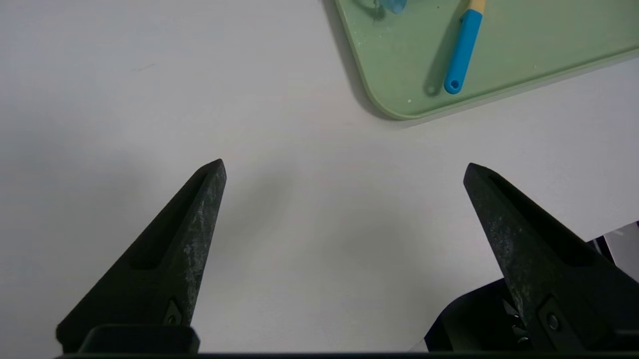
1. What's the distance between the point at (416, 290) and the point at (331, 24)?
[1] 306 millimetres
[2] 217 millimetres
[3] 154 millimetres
[2] 217 millimetres
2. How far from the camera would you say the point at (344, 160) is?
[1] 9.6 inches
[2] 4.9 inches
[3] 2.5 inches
[1] 9.6 inches
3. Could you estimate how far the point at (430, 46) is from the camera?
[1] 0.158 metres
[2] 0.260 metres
[2] 0.260 metres
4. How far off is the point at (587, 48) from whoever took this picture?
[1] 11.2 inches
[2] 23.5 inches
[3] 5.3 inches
[1] 11.2 inches
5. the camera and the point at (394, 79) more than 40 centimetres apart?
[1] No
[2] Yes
[1] No
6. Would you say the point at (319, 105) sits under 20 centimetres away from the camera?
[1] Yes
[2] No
[2] No
